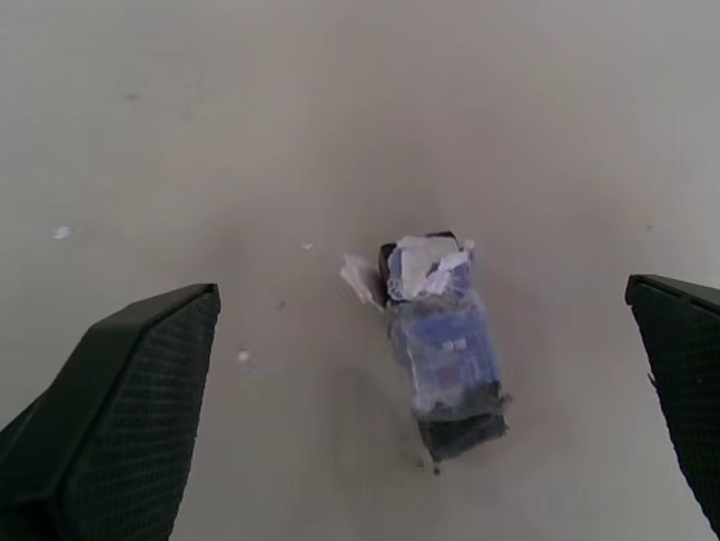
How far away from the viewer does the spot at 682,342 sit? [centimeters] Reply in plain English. The camera sees the spot at 682,342 at a depth of 8.5 centimetres.
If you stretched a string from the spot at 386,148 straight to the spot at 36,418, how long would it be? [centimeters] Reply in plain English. A string stretched from the spot at 386,148 to the spot at 36,418 would measure 8.5 centimetres.
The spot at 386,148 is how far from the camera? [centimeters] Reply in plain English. The range from the camera to the spot at 386,148 is 12.7 centimetres.
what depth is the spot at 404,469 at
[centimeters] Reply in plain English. Looking through the camera, the spot at 404,469 is about 10.9 centimetres away.
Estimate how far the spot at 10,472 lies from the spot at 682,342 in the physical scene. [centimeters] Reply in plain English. Straight-line distance, the spot at 682,342 to the spot at 10,472: 8.4 centimetres.
